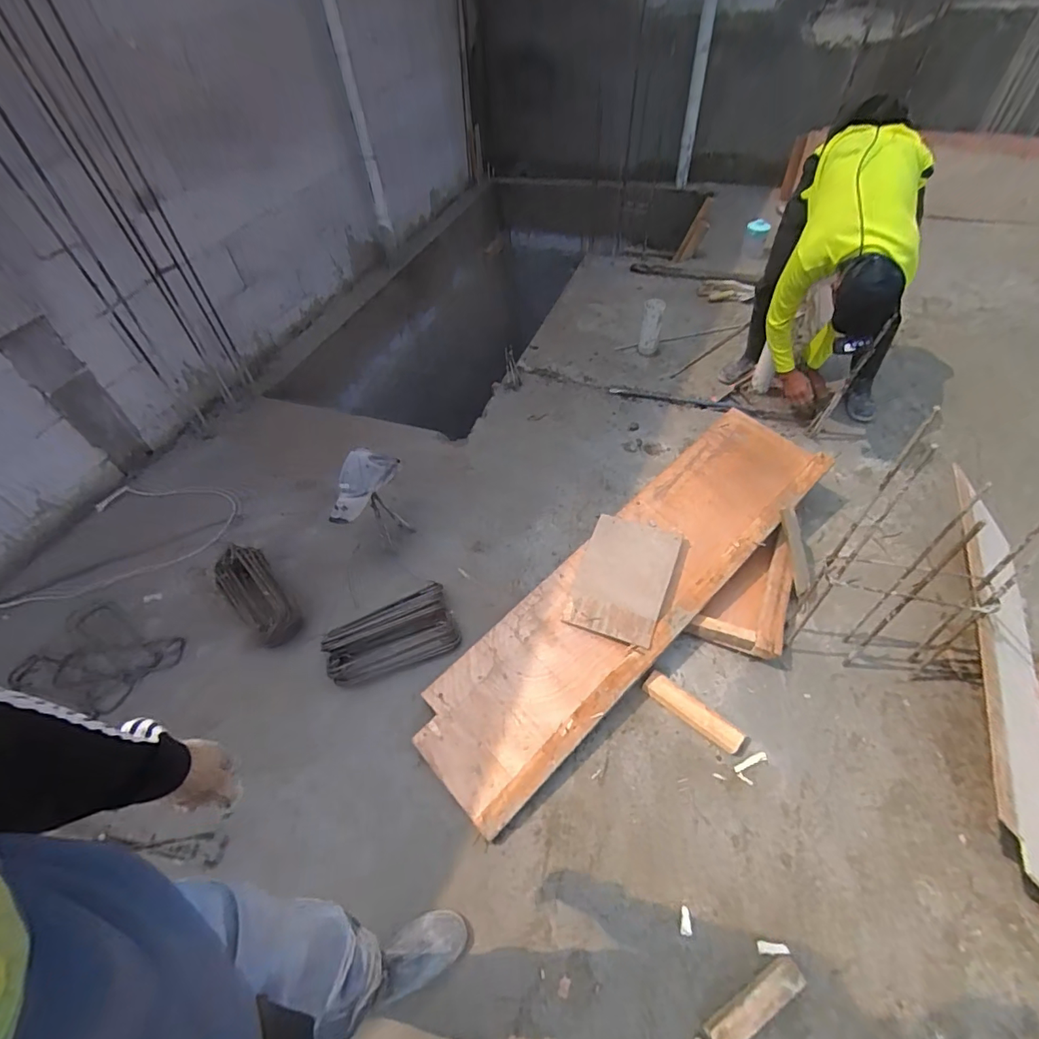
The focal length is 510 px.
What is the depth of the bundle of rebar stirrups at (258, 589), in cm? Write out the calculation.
Edge pixels: (227, 547), (289, 641)
Real size ≈ 37.4 cm
Size in pixels = sqrt((289 - 227)^2 + (641 - 547)^2) = 113 px
Distance from the camera = focal length * real size / size in pixels = 510 * 37.4 / 113 = 168.8 cm
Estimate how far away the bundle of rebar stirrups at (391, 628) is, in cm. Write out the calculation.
Edge pixels: (326, 668), (453, 615)
Real size ≈ 41.6 cm
Size in pixels = sqrt((453 - 326)^2 + (668 - 615)^2) = 138 px
Distance from the camera = focal length * real size / size in pixels = 510 * 41.6 / 138 = 153.7 cm
